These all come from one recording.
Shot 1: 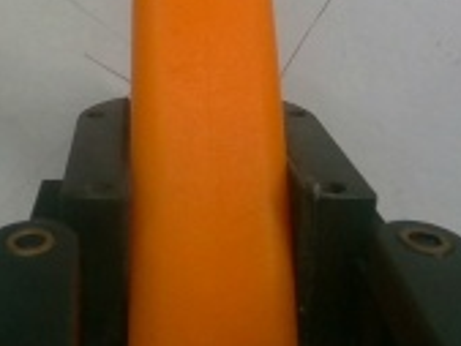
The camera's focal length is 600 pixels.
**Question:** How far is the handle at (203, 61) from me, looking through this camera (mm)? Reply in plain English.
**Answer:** Looks like 90 millimeters.

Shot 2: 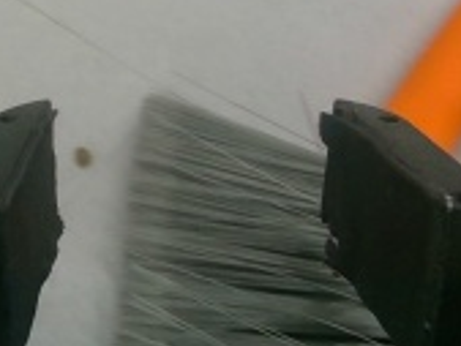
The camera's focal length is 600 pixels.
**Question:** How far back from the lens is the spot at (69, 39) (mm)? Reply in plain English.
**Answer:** It's about 182 millimeters away.

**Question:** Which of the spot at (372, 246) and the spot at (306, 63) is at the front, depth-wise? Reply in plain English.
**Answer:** Closer: the spot at (372, 246)

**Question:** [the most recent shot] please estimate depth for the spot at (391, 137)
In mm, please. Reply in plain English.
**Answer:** About 90 millimeters.

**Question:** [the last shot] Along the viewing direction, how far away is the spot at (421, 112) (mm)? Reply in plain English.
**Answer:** Its depth is about 165 millimeters.

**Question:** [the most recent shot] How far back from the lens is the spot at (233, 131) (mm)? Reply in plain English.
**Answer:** I'd say 169 millimeters.

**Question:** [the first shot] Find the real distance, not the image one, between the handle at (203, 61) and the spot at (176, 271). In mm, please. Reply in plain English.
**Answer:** Looks like 32 millimeters.

